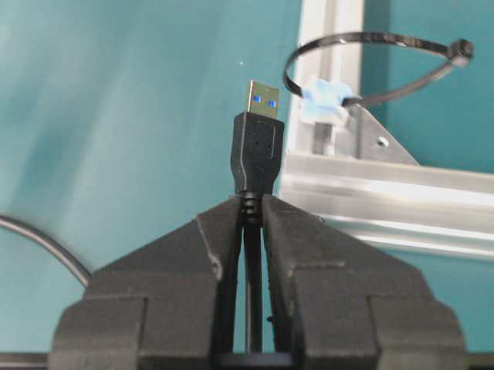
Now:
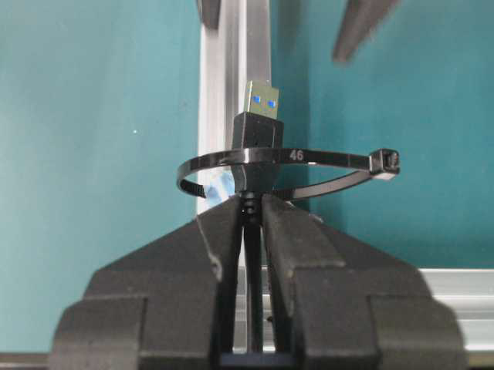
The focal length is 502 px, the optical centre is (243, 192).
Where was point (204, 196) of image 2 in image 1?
[301, 95]
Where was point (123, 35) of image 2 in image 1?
out of view
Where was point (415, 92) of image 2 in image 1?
[487, 51]
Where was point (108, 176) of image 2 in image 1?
[216, 95]
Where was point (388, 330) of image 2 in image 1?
on the gripper
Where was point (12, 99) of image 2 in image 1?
[144, 33]
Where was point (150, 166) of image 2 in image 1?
hidden
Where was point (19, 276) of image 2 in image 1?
[139, 163]
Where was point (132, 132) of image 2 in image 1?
[238, 64]
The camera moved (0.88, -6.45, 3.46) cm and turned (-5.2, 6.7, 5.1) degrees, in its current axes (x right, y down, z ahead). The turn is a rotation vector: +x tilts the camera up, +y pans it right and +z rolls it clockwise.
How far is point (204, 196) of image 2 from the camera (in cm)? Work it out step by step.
Same point in image 1: (301, 95)
Lens distortion: small
Without the rotation = (301, 95) rotated by (5.2, -6.7, -5.1) degrees = (232, 45)
Shift in y = 45 - 196 = -151 px
Pixels from centre = 45 - 192 = -147 px
Depth = (focal length * move down - pixels from centre * move ahead) / shift = (502 * (-6.45) - (-147) * 3.46) / (-151) = (-3237.9 - (-508.62)) / (-151) = -2729.28 / (-151) = 18.1 cm
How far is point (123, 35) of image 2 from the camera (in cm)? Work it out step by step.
Same point in image 1: out of view, so can't triangulate
Estimated depth ≈ 24.2 cm
